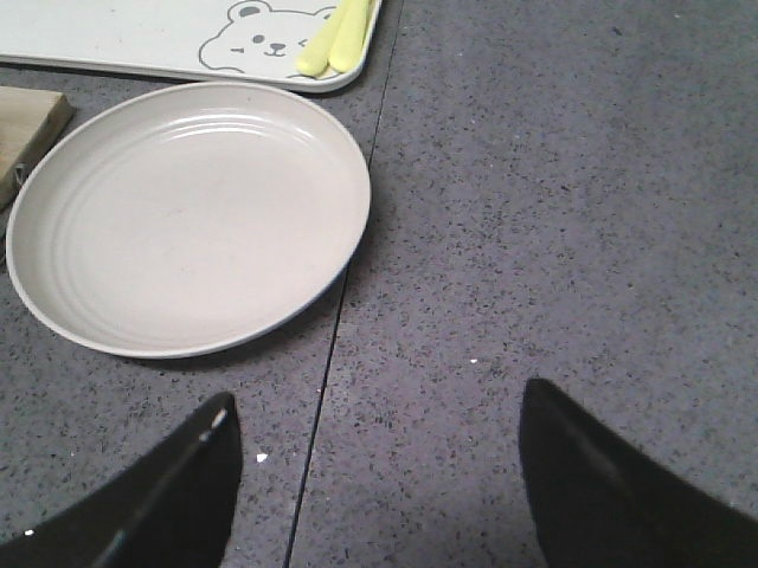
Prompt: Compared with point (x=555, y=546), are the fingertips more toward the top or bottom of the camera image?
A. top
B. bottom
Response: A.

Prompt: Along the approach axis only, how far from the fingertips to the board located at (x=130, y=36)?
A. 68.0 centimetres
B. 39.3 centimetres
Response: B.

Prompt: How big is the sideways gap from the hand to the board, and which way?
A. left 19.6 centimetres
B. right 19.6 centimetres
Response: A.

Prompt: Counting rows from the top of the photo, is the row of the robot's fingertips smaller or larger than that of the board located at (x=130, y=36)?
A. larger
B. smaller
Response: A.

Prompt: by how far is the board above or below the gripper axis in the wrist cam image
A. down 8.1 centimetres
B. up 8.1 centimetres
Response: B.

